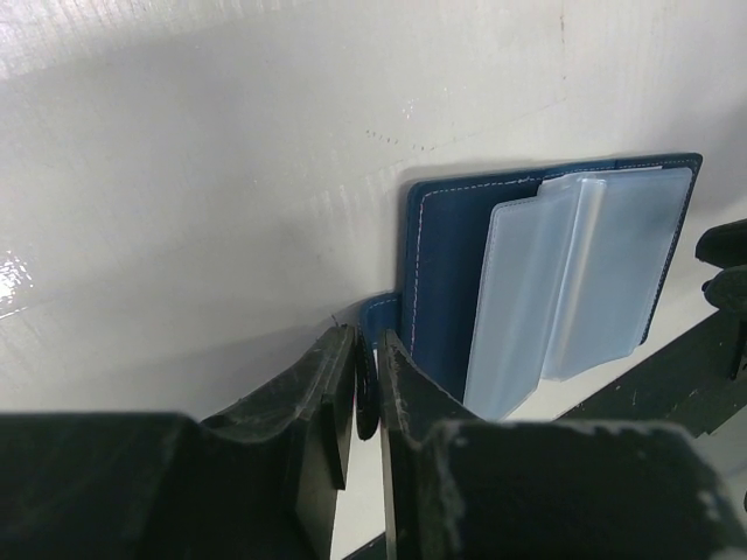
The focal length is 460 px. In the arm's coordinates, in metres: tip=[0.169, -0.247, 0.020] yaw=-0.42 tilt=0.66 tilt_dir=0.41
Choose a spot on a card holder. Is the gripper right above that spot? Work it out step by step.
Card holder: at (577, 259)
Spot straight below the gripper: (354, 323)
Error right in the picture ≈ 0.099 m
Error up in the picture ≈ 0.007 m
Picture right, in the arm's axes = (cos(yaw), sin(yaw)) = (cos(-0.42), sin(-0.42)) = (0.913, -0.408)
Picture up, in the arm's axes = (-sin(yaw), cos(yaw)) = (0.408, 0.913)
Move = error right · picture right + error up · picture up = 0.099 · (0.913, -0.408) + 0.007 · (0.408, 0.913) = (0.093, -0.034) m
Goal = tip + move = (0.169, -0.247) + (0.093, -0.034) = (0.262, -0.281) m
Length of the move = √(0.093² + (-0.034)²) = 0.099 m
Lined up (within 0.02 m)? 0.099 ≥ 0.02, so no
